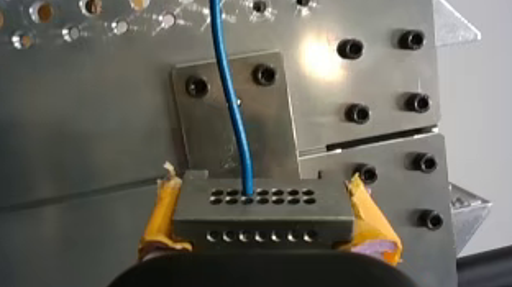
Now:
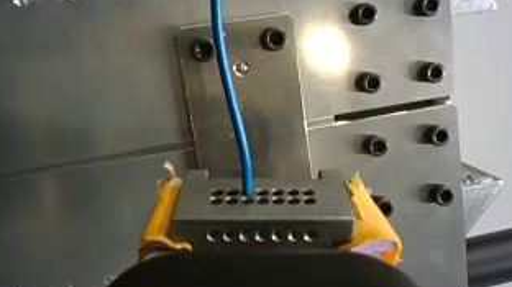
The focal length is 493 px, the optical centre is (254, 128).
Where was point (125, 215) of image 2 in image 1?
[124, 246]
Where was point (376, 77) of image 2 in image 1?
[365, 109]
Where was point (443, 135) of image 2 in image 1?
[431, 162]
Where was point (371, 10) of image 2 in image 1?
[358, 46]
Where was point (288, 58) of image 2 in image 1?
[279, 91]
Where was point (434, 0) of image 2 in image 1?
[418, 35]
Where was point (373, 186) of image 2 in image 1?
hidden
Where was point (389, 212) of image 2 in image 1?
hidden
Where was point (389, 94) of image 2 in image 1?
[378, 124]
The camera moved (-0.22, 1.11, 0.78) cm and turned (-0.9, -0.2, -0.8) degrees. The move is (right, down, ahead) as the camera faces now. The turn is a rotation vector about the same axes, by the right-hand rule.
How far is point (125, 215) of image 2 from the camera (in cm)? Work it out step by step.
In image 1: (124, 246)
Lens distortion: small
Without the rotation = (124, 246) rotated by (0.9, 0.2, 0.8) degrees = (125, 236)
Parallax in y = 236 - 215 = 21 px
Pixels from centre = 236 - 128 = 108 px
Depth = (focal length * move down - pixels from centre * move ahead) / parallax = (493 * 1.11 - 108 * 0.78) / 21 = (547.23 - 84.24) / 21 = 462.99 / 21 = 22.0 cm
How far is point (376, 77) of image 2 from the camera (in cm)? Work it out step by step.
In image 1: (365, 109)
Lens distortion: small
Without the rotation = (365, 109) rotated by (0.9, 0.2, 0.8) degrees = (367, 103)
Parallax in y = 103 - 77 = 26 px
Pixels from centre = 103 - 128 = -25 px
Depth = (focal length * move down - pixels from centre * move ahead) / parallax = (493 * 1.11 - (-25) * 0.78) / 26 = (547.23 - (-19.5)) / 26 = 566.73 / 26 = 21.8 cm
